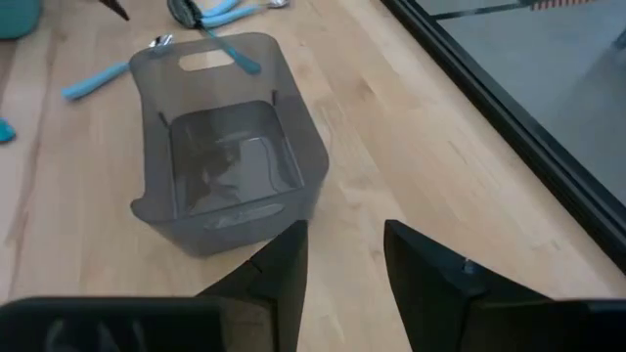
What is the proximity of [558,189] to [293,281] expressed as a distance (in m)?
0.35

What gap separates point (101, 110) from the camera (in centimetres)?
35.9

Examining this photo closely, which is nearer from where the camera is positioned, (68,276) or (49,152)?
(68,276)

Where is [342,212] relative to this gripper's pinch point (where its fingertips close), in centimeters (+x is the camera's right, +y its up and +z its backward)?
(1.6, -1.4, -19.2)

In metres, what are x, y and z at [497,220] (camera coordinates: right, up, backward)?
(0.175, -0.041, -0.302)

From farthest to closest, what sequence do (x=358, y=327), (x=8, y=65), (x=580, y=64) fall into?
(x=580, y=64) > (x=8, y=65) > (x=358, y=327)

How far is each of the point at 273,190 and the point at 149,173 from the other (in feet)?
0.36

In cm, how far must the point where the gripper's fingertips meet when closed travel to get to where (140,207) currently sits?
16.1

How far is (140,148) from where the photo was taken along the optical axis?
1.090 ft

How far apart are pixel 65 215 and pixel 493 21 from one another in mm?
2611

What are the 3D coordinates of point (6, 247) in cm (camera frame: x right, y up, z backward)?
(-26.1, -5.9, -26.5)

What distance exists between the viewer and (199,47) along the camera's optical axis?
0.31 meters

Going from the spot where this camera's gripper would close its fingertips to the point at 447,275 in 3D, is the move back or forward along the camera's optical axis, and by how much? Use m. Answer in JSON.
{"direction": "back", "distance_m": 0.042}

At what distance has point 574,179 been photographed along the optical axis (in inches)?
12.28

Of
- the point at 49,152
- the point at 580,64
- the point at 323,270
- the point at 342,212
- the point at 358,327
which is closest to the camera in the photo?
the point at 358,327

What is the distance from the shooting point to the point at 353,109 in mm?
380

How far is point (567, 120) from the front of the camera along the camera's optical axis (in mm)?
1658

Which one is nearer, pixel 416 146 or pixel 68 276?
pixel 68 276

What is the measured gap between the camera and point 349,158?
337 millimetres

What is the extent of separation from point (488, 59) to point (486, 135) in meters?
1.90

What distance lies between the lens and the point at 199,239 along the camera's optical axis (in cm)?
23.4

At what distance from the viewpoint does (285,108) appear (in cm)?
32.5

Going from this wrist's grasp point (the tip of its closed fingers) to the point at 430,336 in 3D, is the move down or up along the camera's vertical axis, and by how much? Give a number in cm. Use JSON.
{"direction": "down", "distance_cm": 1.8}

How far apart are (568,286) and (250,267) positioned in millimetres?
312

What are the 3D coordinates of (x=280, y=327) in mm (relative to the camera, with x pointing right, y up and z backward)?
(-7, -30, -63)

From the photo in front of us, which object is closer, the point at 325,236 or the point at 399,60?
the point at 325,236

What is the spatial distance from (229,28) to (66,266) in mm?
363
